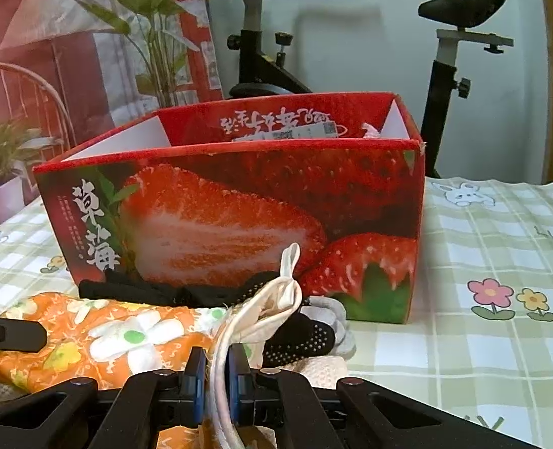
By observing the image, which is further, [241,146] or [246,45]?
[246,45]

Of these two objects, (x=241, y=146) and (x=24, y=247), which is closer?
(x=241, y=146)

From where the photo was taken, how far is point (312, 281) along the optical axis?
0.255 meters

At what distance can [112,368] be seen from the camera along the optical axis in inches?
5.87

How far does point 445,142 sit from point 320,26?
59.2 centimetres

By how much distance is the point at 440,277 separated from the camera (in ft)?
0.975

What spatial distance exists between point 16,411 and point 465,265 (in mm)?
338

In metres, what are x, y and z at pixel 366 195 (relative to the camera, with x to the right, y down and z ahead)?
(0.053, -0.018, 0.218)

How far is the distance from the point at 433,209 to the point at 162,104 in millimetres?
751

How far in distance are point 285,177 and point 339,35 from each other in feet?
3.957

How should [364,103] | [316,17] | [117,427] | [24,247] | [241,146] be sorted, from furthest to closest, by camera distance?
[316,17], [24,247], [364,103], [241,146], [117,427]

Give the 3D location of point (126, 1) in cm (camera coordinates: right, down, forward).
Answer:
(-34.0, -56.6, 75.8)

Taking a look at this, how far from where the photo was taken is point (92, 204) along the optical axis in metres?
0.276

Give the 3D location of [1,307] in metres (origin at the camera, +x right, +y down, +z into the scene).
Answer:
(-0.287, 0.082, 0.313)

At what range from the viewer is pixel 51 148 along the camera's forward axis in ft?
2.220

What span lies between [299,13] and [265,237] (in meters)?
1.288

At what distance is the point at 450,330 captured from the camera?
9.46 inches

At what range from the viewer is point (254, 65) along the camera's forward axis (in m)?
1.122

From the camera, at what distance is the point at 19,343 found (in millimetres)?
162

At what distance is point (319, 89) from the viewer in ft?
4.397

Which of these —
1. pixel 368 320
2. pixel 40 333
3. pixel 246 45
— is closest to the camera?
pixel 40 333

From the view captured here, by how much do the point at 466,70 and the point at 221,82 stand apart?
0.826 m

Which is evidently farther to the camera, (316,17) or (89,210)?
(316,17)
